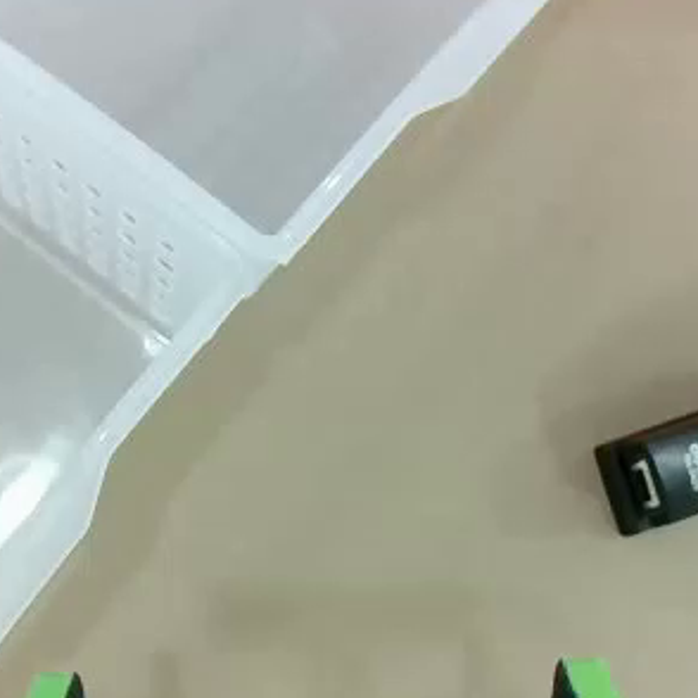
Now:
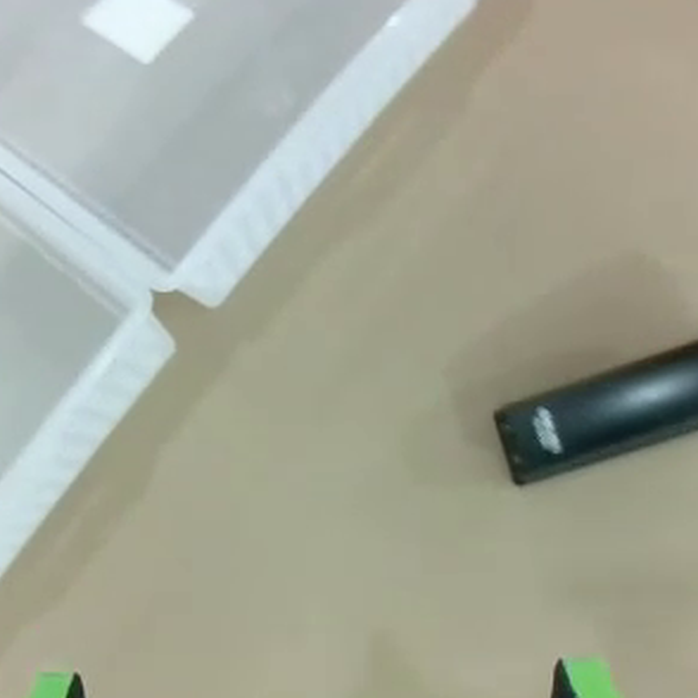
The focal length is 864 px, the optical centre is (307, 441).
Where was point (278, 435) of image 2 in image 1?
[338, 475]
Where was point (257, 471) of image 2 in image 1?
[311, 523]
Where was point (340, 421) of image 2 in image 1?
[416, 457]
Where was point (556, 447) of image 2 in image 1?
out of view
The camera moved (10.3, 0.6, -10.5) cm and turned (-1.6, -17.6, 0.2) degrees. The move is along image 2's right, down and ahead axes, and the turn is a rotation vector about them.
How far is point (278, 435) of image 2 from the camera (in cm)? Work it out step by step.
Same point in image 1: (338, 475)
Lens distortion: small
Corrected for the turn = (338, 475) rotated by (1.6, 17.6, -0.2) degrees = (616, 451)
Parallax in x = 616 − 278 = 338 px
Pixels from centre = 616 − 307 = 309 px
Depth = (focal length × move right − pixels from centre × move ahead) / parallax = (864 × 10.3 − 309 × (-10.5)) / 338 = (8899.2 − (-3244.5)) / 338 = 12143.7 / 338 = 35.9 cm
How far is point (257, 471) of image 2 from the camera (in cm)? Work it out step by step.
Same point in image 1: (311, 523)
Lens distortion: small
Corrected for the turn = (311, 523) rotated by (1.6, 17.6, -0.2) degrees = (585, 502)
Parallax in x = 585 − 257 = 328 px
Pixels from centre = 585 − 307 = 278 px
Depth = (focal length × move right − pixels from centre × move ahead) / parallax = (864 × 10.3 − 278 × (-10.5)) / 328 = (8899.2 − (-2919)) / 328 = 11818.2 / 328 = 36.0 cm
